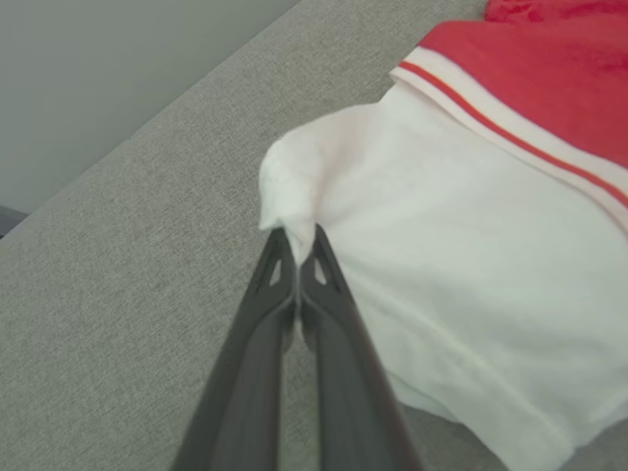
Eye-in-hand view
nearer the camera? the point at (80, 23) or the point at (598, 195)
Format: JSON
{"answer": "point at (598, 195)"}
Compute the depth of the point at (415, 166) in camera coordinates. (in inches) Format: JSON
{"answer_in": 6}
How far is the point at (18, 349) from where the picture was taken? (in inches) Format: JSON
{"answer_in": 8}
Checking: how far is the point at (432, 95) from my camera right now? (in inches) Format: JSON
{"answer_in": 6}
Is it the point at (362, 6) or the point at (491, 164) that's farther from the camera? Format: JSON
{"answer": "point at (362, 6)"}
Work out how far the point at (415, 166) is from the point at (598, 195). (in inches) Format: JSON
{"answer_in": 2}
